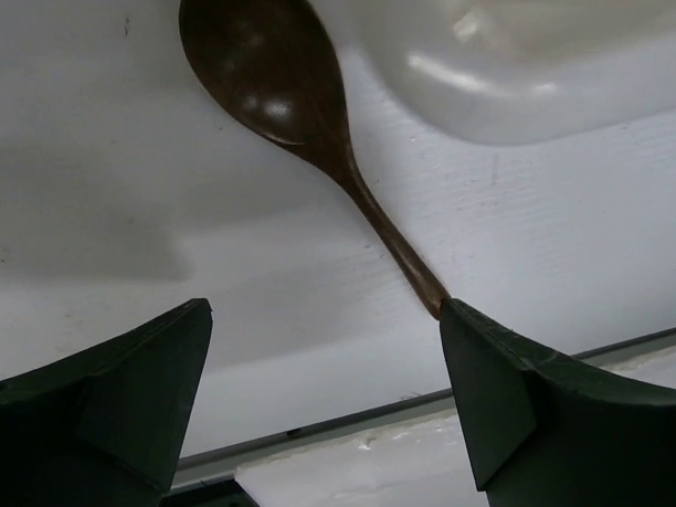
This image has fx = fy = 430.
Input: How much distance separates the camera from the spot at pixel x=365, y=164, in centimetres?
Output: 14.1
Input: How much distance separates the camera from the spot at pixel x=318, y=158, in centimetres?
Output: 13.0
Input: How much distance separates the camera from the spot at pixel x=287, y=488, in centimetres?
Output: 29.1
